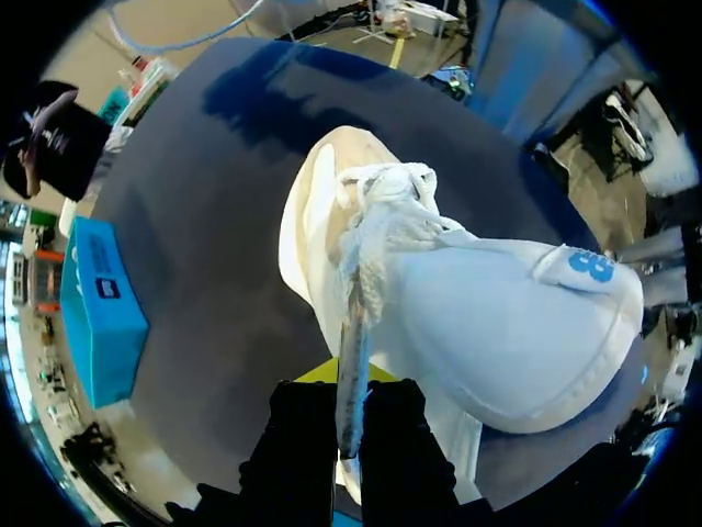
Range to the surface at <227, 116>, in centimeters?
32.4

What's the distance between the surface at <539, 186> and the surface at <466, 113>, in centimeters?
15.1

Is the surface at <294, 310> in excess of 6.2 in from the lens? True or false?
true

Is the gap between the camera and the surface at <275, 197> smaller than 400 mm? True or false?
true

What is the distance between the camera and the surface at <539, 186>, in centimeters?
23.4

